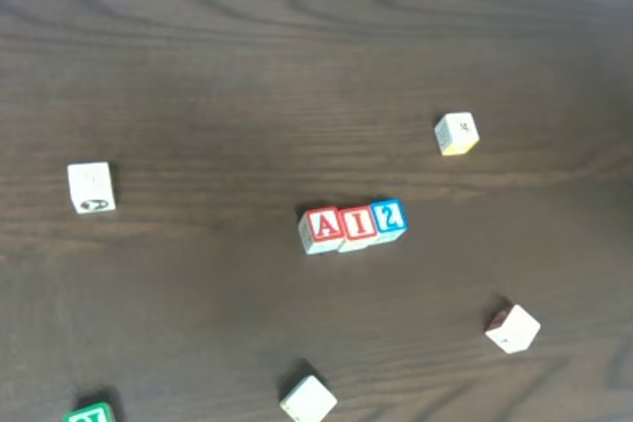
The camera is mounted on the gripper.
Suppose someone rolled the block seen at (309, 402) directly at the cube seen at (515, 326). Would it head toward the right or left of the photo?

right

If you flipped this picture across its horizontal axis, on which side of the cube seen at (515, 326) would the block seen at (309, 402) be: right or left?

left

